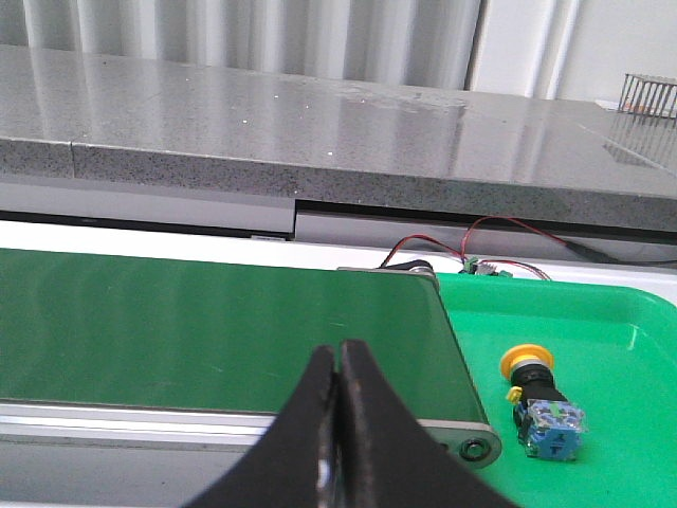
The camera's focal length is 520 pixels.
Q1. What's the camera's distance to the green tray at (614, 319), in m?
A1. 0.485 metres

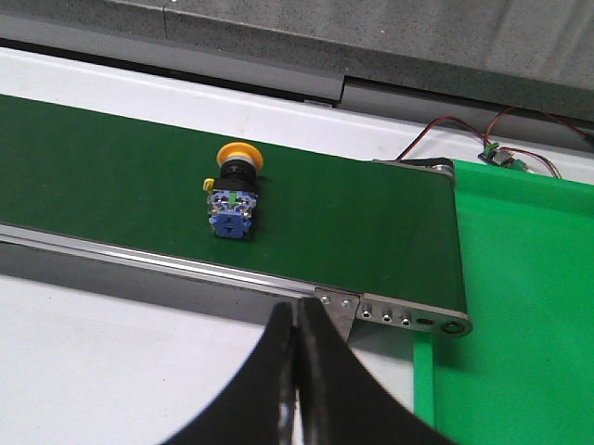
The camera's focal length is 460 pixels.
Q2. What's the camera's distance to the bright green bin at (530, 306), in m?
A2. 0.412 metres

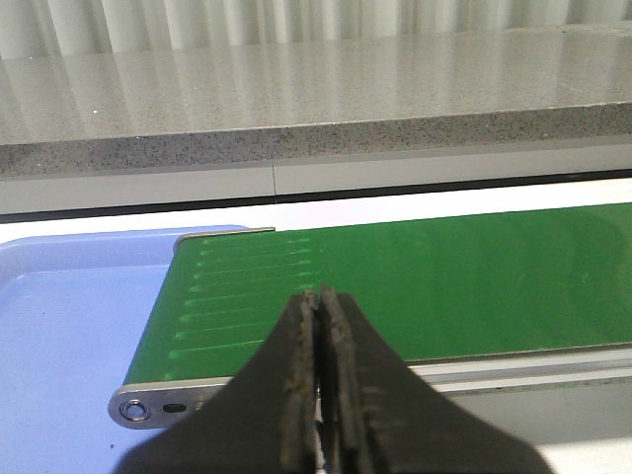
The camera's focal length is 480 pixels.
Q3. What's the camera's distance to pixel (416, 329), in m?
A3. 0.270 metres

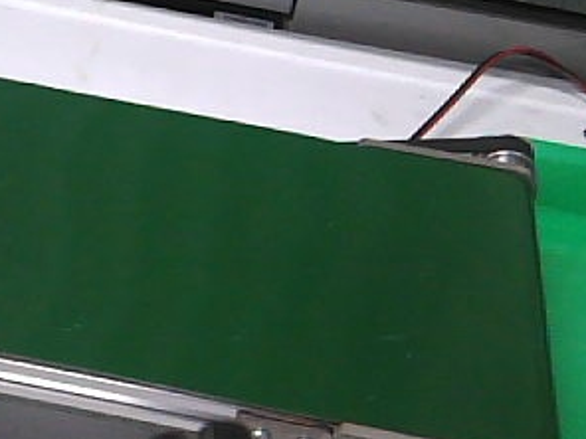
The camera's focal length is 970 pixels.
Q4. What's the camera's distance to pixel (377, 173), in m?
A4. 0.422 metres

